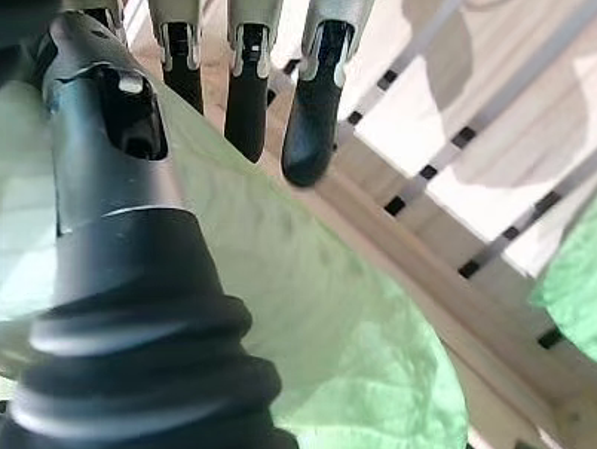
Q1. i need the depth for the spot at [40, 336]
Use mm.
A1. 72

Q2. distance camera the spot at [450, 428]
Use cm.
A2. 18.9

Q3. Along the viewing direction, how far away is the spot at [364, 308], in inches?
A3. 6.6

